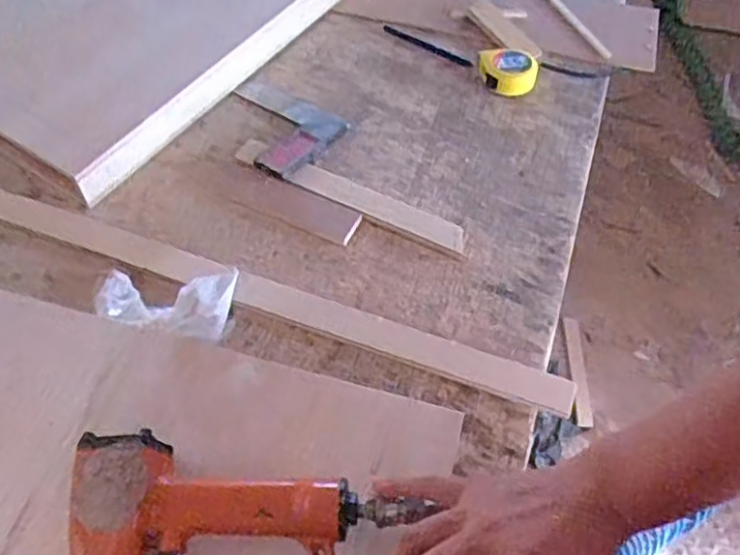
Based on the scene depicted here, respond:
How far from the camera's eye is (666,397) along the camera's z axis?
59.93 inches

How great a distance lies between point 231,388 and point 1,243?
305 millimetres

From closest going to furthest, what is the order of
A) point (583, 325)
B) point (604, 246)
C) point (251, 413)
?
point (251, 413) < point (583, 325) < point (604, 246)

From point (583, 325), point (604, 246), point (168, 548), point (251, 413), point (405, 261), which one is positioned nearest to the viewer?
point (168, 548)

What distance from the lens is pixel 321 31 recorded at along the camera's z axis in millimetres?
915

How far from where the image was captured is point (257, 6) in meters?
1.118

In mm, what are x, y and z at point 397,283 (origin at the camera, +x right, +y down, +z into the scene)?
(27, 6, 693)

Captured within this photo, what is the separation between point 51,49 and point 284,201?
713 mm

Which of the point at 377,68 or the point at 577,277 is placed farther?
the point at 577,277

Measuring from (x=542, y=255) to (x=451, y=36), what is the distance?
0.349 metres

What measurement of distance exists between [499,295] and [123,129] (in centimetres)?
90.9

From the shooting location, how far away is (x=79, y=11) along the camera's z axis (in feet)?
3.783

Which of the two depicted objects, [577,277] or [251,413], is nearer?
[251,413]

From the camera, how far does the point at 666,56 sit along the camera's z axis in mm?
1915

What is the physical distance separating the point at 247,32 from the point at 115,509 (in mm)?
897

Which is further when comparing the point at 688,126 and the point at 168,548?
the point at 688,126

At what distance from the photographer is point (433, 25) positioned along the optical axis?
2.971ft

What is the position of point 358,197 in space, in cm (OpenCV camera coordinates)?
(-1.2, -8.6, 73.7)

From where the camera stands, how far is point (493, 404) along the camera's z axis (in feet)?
2.033

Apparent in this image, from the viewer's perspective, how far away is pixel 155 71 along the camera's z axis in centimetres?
123.2

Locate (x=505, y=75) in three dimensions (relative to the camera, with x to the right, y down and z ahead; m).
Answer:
(0.165, -0.246, 0.838)

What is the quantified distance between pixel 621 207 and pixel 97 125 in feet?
4.267

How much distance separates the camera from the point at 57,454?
54.5 cm
